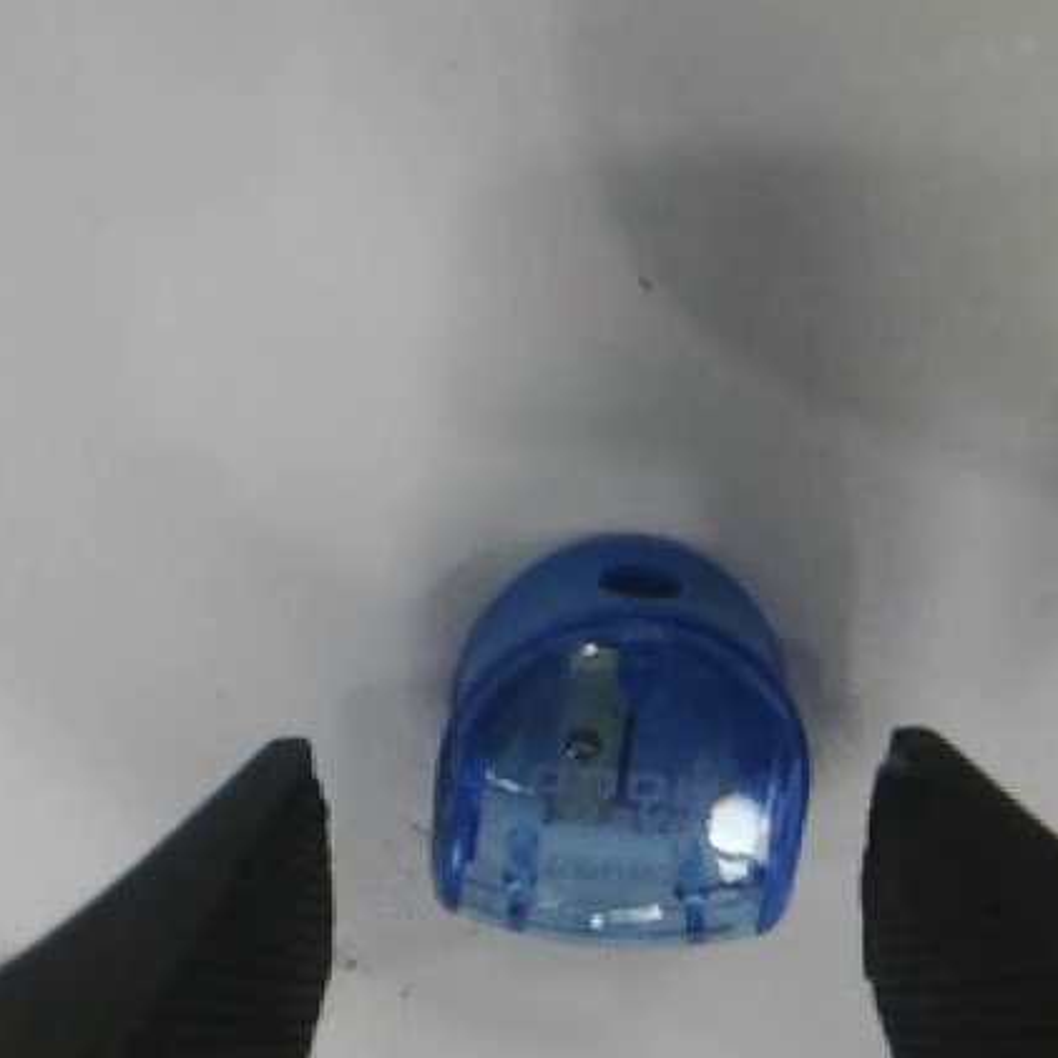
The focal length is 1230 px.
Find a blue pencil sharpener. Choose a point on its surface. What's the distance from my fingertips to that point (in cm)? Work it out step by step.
Where the fingertips would meet: at (591, 769), depth ≈ 12.1 cm
Blue pencil sharpener: at (624, 772), depth ≈ 11.9 cm
Ahead = object depth - fingertip depth = 11.9 - 12.1 = -0.2 cm
Right of the fingertips ≈ 0.3 cm
Down from the fingertips ≈ 0.0 cm
Distance = sqrt(ahead^2 + right^2 + down^2) = sqrt((-0.2)^2 + 0.3^2 + 0.0^2) = 0.4 cm
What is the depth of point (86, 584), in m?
0.129
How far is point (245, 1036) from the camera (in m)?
0.093
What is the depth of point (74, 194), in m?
0.115
